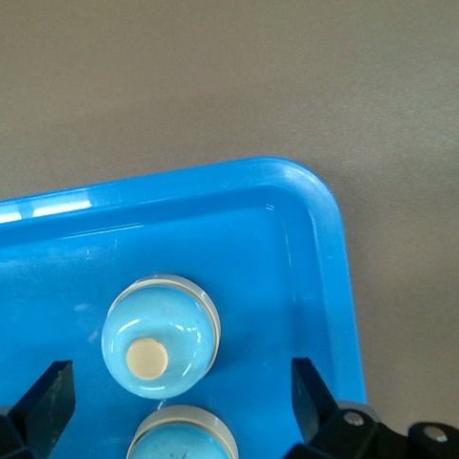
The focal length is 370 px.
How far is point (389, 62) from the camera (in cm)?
19.6
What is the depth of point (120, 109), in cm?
21.1
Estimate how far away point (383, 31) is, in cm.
19.5
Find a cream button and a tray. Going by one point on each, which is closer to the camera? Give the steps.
Cream button: pixel (145, 356), depth ≈ 17.2 cm
Tray: pixel (10, 284), depth ≈ 22.1 cm
Compare the depths: 17.2 < 22.1
Closer to the camera: cream button
